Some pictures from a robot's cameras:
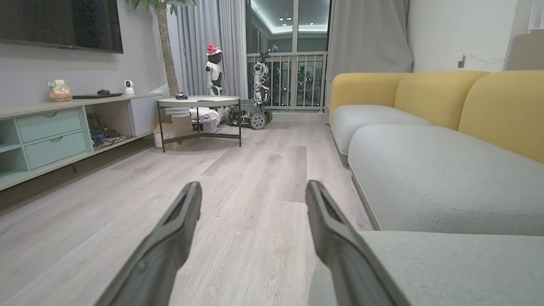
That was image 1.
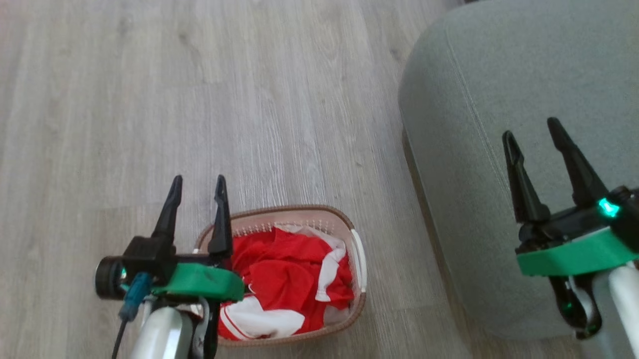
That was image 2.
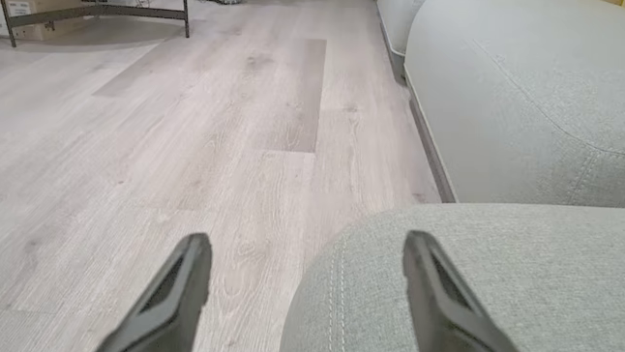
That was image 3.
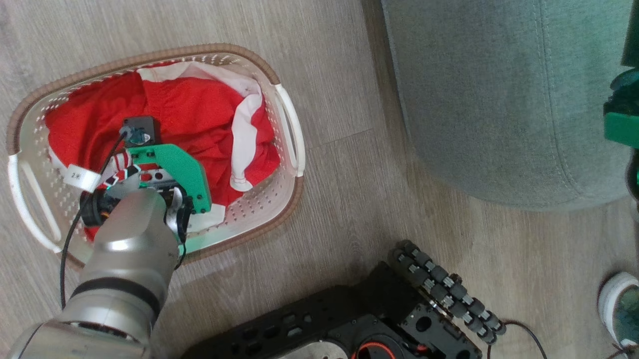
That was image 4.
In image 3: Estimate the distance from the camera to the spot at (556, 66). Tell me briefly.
Maybe 2.4 feet.

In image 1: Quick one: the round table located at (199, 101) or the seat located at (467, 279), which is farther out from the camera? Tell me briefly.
It's the round table.

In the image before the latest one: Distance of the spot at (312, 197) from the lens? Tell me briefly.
The depth is 3.4 feet.

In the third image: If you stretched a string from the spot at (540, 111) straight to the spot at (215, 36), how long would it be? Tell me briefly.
I'd say 5.9 feet.

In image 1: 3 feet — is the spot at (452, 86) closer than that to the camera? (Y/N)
N

